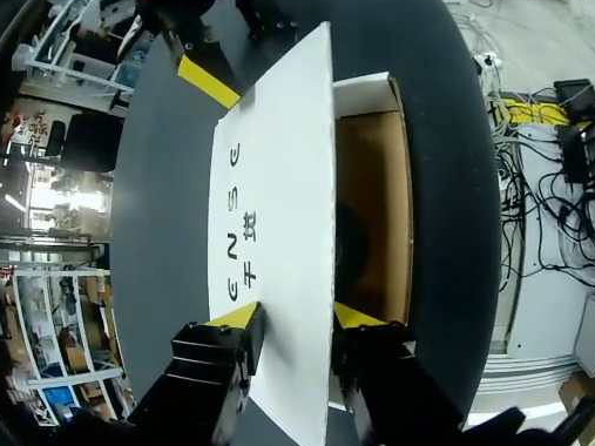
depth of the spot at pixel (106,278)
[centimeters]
194.5
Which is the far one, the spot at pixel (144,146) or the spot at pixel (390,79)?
spot at pixel (144,146)
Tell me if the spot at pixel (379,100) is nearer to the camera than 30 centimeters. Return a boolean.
True
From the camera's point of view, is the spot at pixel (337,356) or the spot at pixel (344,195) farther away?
spot at pixel (344,195)
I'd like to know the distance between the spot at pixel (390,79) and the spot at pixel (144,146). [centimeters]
44.3
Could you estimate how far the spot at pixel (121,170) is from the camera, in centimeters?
47.1
